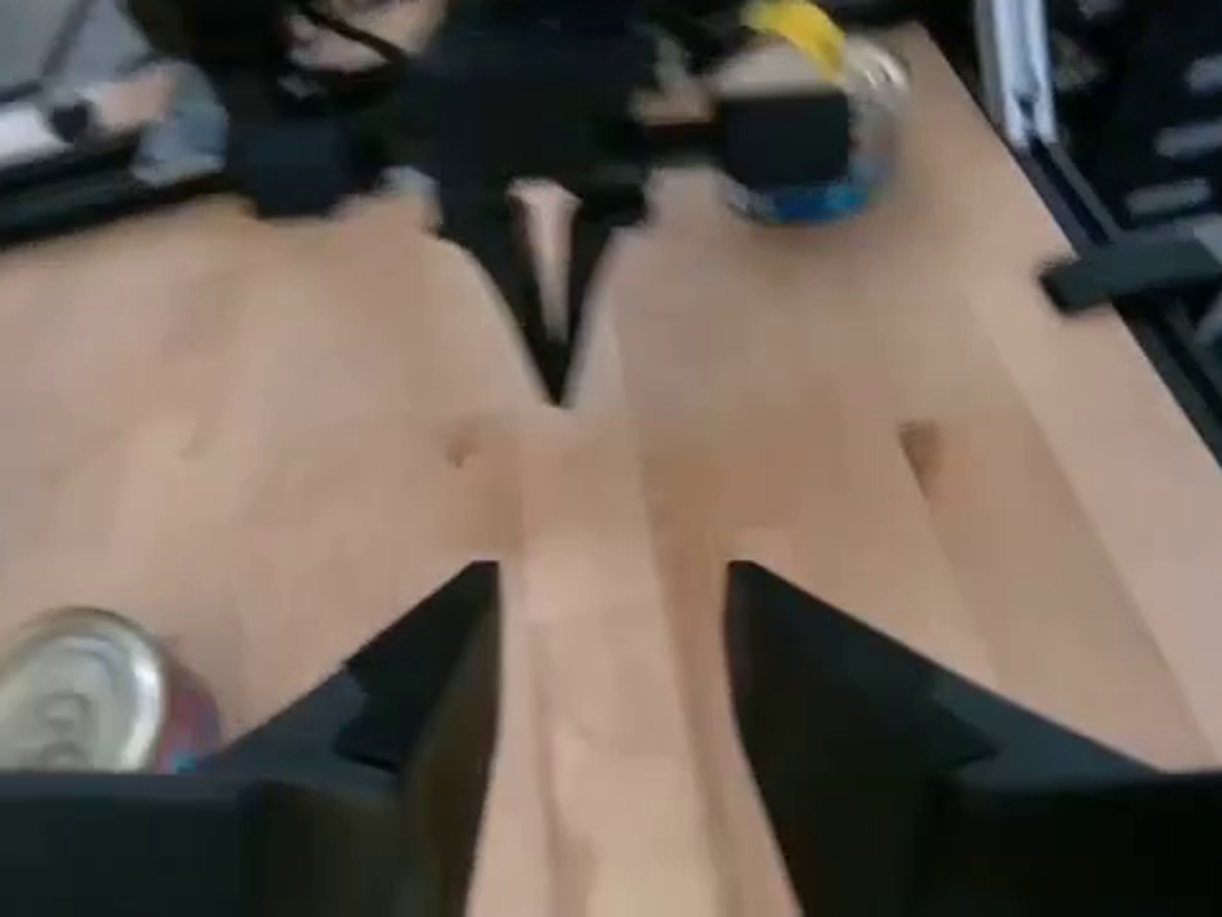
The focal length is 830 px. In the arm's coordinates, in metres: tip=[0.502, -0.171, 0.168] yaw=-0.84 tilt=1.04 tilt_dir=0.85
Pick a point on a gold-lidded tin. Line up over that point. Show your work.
Gold-lidded tin: at (90, 701)
Spot straight below the gripper: (679, 884)
Error right in the image: about -0.180 m
Error up in the image: about 0.052 m
Image right, in the arm's axes = (cos(yaw), sin(yaw)) = (cos(-0.84), sin(-0.84)) = (0.667, -0.745)
Image up, in the arm's axes = (-sin(yaw), cos(yaw)) = (0.745, 0.667)
Move = error right * image right + error up * image up = -0.180 * (0.667, -0.745) + 0.052 * (0.745, 0.667) = (-0.081, 0.169) m
New position = tip + move = (0.502, -0.171) + (-0.081, 0.169) = (0.421, -0.002) m
Distance to move = sqrt((-0.081)^2 + 0.169^2) = 0.187 m
Lined up before moving (within 0.02 m)? 0.187 >= 0.02, so no
